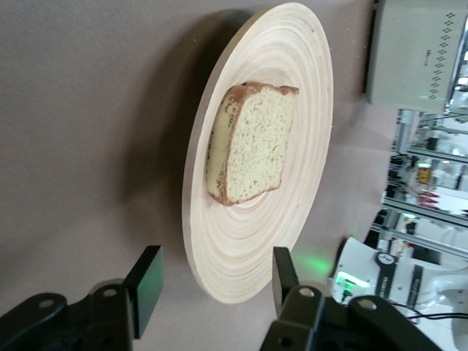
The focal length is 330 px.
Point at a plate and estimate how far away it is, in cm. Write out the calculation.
Position in the image: (279, 49)
Edge pixels: (222, 302), (291, 3)
Span in pixels = sqrt((291 - 222)^2 + (302 - 3)^2) = 307 px
Physical span: about 27.5 cm
Distance = focal length * physical span / span in pixels = 330 * 27.5 / 307 = 29.6 cm
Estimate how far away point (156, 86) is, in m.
0.235
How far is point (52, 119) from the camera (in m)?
0.178
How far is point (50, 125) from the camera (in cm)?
17.7
